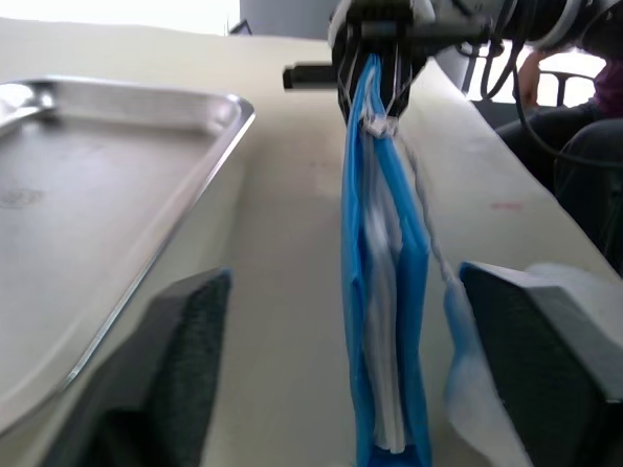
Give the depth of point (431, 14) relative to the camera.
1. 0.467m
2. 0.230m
2. 0.230m
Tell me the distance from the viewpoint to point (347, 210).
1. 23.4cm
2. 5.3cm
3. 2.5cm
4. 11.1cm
4. 11.1cm
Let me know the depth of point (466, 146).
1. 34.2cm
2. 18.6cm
1. 34.2cm
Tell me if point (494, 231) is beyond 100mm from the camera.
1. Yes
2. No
1. Yes
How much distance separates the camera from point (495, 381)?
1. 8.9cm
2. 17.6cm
1. 8.9cm
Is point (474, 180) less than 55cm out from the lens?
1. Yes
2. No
1. Yes
